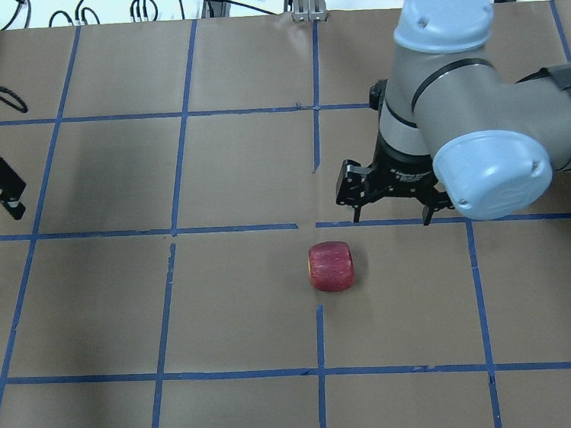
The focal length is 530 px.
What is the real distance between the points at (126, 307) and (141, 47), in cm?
54.2
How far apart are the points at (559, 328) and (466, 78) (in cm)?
52.8
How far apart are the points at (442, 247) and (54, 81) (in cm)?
80.2
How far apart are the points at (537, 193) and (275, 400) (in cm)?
50.5
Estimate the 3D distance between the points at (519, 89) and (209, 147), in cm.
64.6
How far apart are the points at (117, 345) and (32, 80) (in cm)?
58.1
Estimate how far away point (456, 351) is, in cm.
78.5
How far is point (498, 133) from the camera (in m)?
0.383
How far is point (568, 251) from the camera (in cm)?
83.9
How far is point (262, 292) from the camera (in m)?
0.840
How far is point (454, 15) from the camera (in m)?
0.422
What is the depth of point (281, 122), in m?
0.973
